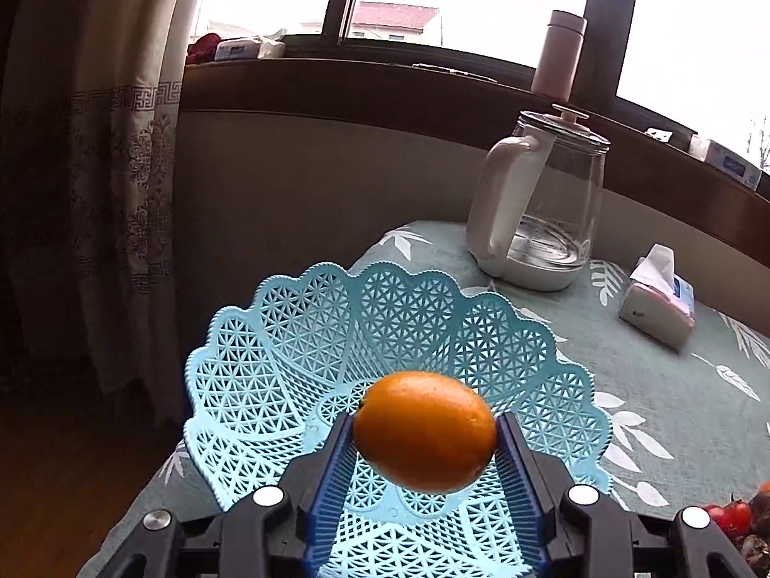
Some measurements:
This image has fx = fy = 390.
Q1. Suppose the image is rotated so its left edge becomes the top edge. Would the tissue pack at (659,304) be below or above the large orange at (425,429)?
A1. Below

Q2. If an ultrasonic sensor beside the lens pinged both, which echo would return first: the large orange at (425,429) or the tissue pack?
A2. The large orange

Q3. Starting at the large orange at (425,429) in the picture, which horizontal direction leads toward the tissue pack, right or left?
A3. Right

Q4. Suppose you list the objects from nearest to farthest relative to the camera. Is the tissue pack listed later than the large orange at (425,429)?
A4. Yes

